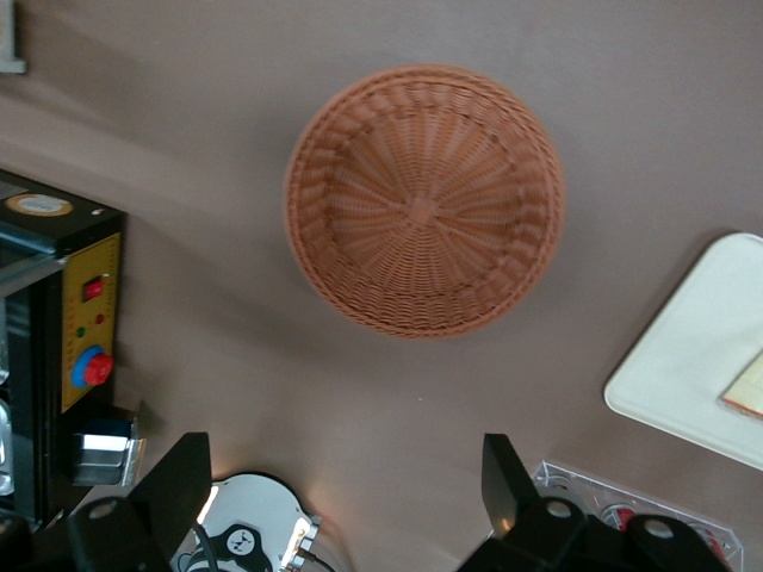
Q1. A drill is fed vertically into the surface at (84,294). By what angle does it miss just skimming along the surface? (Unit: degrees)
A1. Roughly 2°

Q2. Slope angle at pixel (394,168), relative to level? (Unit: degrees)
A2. Roughly 2°

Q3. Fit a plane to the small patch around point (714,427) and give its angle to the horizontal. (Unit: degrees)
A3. Roughly 1°

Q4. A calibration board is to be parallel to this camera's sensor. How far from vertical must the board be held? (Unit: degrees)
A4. Roughly 66°

